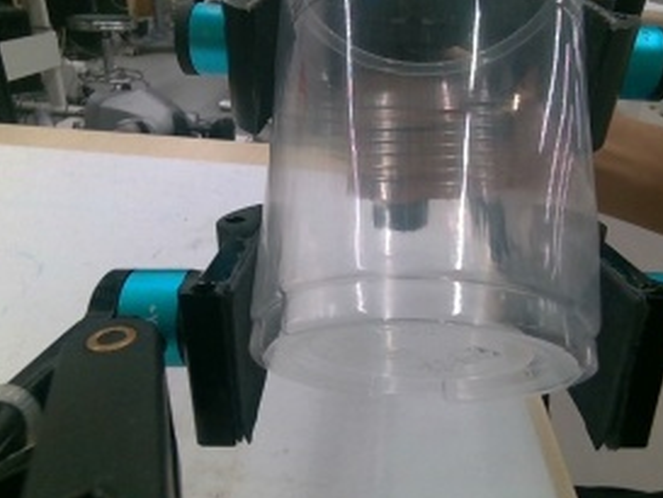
[request] How much larger is the depth of point (6, 273) than that of point (370, 205)? I need it in mm. Format: JSON
[reply] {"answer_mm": 279}
[request] How much larger is the depth of point (576, 18) than that of point (112, 494)? I need it in mm. Format: JSON
[reply] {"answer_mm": 36}
[request] How much larger is the depth of point (18, 59) than that of point (416, 115)? I need it in mm. Format: JSON
[reply] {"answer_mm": 2127}
